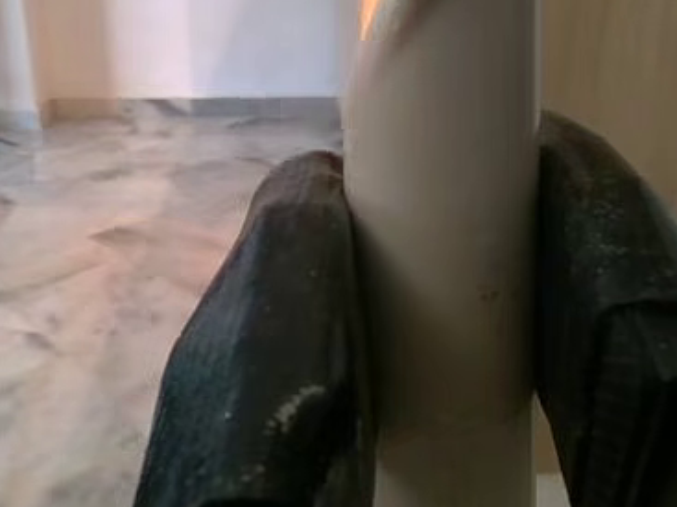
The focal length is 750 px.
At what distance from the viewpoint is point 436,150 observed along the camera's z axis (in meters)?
0.070

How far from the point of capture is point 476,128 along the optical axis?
69 millimetres

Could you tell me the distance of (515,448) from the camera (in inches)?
3.35

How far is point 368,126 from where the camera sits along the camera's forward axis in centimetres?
7.4

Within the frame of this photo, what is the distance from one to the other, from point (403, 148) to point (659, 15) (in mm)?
886

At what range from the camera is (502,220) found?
73mm

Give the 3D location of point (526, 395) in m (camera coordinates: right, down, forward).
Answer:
(0.020, 0.015, 0.082)

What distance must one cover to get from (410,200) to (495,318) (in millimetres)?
15

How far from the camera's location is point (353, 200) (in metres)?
0.077

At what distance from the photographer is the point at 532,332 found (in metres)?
0.079

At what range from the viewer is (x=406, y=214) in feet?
0.240

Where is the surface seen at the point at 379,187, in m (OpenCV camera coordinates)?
(0.004, -0.007, 0.074)

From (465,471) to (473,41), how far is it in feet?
0.154

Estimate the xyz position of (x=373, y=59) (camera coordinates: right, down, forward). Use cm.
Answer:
(0.3, -1.9, 7.1)

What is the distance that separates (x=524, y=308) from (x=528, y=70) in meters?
0.024

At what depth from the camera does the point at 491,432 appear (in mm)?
82
